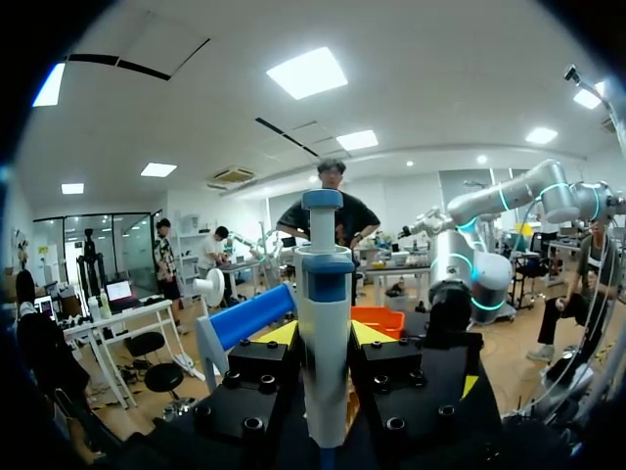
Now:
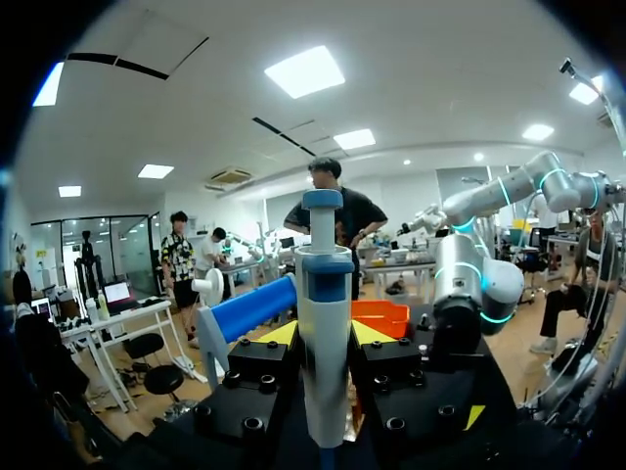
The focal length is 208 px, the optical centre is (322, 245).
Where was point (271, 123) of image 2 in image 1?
[274, 124]
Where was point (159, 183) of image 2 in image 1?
[162, 181]
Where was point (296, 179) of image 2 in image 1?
[299, 179]
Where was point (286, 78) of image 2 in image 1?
[288, 79]
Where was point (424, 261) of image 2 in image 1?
[424, 265]
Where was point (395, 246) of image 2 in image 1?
[396, 248]
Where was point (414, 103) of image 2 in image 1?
[417, 105]
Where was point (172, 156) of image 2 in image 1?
[174, 155]
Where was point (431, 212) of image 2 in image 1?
[433, 216]
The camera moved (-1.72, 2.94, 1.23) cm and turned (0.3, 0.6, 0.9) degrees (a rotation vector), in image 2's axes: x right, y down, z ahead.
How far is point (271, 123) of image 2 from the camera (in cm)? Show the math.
Same point in image 1: (274, 124)
Lens distortion: too large to triangulate
Estimated depth: about 231.3 cm
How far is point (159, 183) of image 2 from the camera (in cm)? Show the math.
Same point in image 1: (162, 181)
Lens distortion: too large to triangulate
Estimated depth: about 317.4 cm
